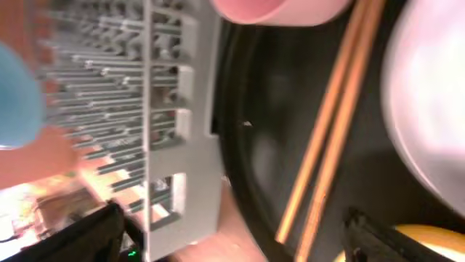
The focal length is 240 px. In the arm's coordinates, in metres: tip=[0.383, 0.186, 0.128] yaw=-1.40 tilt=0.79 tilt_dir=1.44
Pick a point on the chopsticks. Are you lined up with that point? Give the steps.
Chopsticks: at (335, 140)
Where the gripper would land, going straight down: (345, 149)
Gap right in the picture ≈ -0.007 m
Gap up in the picture ≈ 0.007 m
Picture right, in the arm's axes = (cos(yaw), sin(yaw)) = (cos(-1.40), sin(-1.40)) = (0.170, -0.985)
Picture up, in the arm's axes = (-sin(yaw), cos(yaw)) = (0.985, 0.170)
Move = gap right · picture right + gap up · picture up = -0.007 · (0.170, -0.985) + 0.007 · (0.985, 0.170) = (0.006, 0.008) m
New position = tip + move = (0.383, 0.186) + (0.006, 0.008) = (0.389, 0.194) m
Distance to move = √(0.006² + 0.008²) = 0.010 m
Lined up (within 0.02 m)? 0.010 < 0.02, so yes
